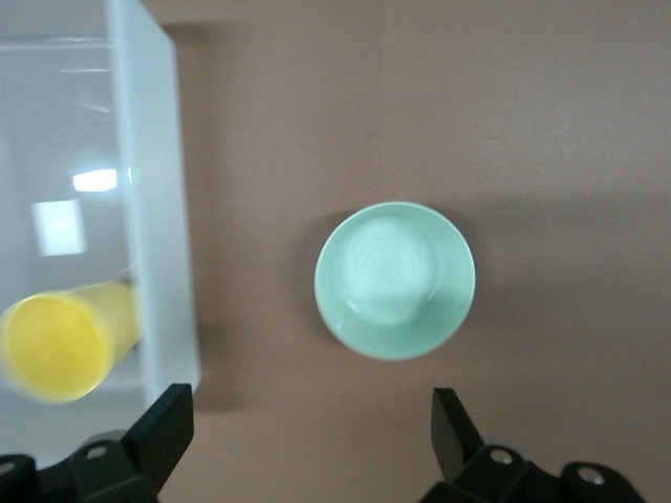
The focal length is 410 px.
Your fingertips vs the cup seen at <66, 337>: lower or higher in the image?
lower
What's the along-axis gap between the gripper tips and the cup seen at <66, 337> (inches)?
4.8
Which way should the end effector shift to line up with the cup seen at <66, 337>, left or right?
left
